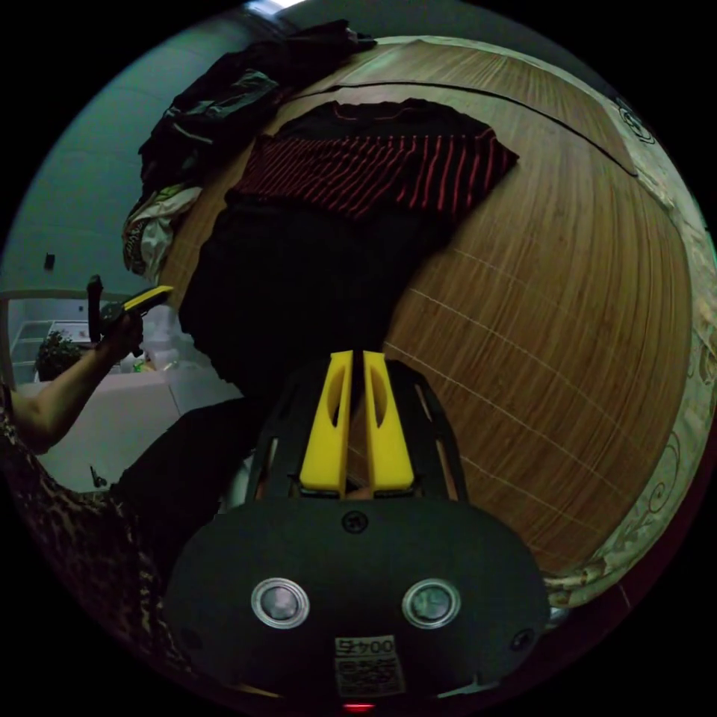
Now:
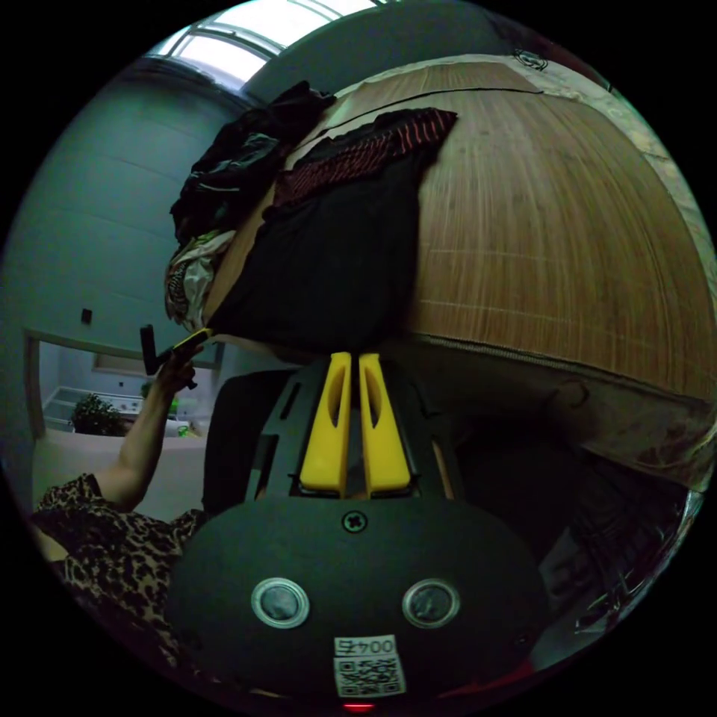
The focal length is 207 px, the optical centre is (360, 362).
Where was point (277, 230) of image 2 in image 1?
[236, 234]
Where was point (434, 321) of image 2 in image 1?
[353, 464]
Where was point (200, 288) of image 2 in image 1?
[158, 253]
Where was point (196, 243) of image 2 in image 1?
[157, 198]
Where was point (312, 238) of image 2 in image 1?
[267, 287]
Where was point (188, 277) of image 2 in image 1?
[145, 239]
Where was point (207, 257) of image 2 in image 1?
[166, 217]
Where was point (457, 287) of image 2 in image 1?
hidden
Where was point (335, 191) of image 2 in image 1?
[307, 218]
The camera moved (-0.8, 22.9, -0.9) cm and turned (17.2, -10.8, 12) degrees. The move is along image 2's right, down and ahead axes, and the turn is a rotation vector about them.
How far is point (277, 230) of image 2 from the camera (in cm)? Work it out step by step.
Match in image 1: (236, 234)
Lens distortion: too large to triangulate
Estimated depth ≈ 42.1 cm
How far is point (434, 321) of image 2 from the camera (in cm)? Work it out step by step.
Match in image 1: (353, 464)
Lens distortion: small
Corrected for the turn = (353, 464) rotated by (-17.2, 10.8, -12) degrees = (430, 556)
Disparity in y = 556 - 321 = 235 px
Pixels from centre = 556 - 362 = 194 px
Depth = (focal length * move down - pixels from centre * move ahead) / disparity = (207 * 22.9 - 194 * (-0.9)) / 235 = (4740.3 - (-174.6)) / 235 = 4914.9 / 235 = 20.9 cm
